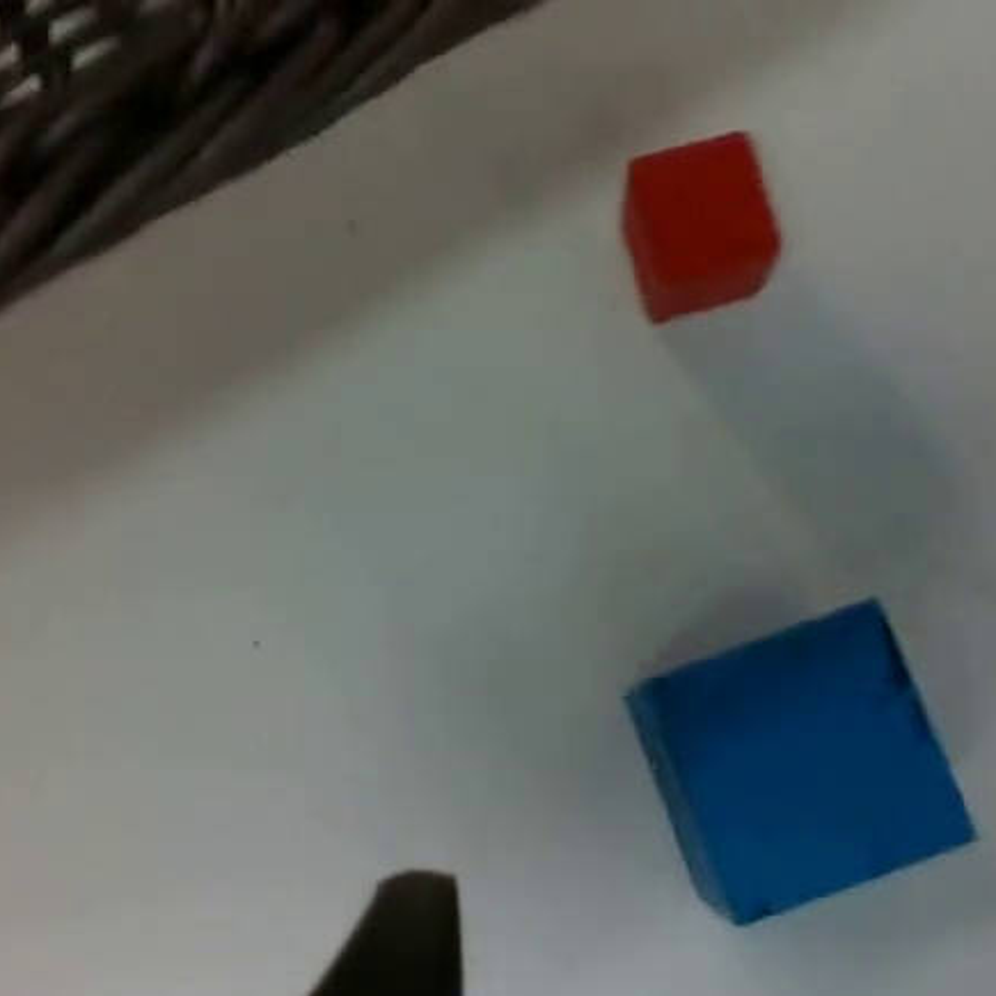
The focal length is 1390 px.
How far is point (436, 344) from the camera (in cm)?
32.5
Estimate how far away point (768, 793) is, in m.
0.261
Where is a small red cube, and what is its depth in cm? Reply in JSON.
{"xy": [701, 223], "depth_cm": 30.1}
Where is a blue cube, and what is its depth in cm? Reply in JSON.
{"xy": [800, 759], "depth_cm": 26.2}
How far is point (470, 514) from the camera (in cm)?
31.9
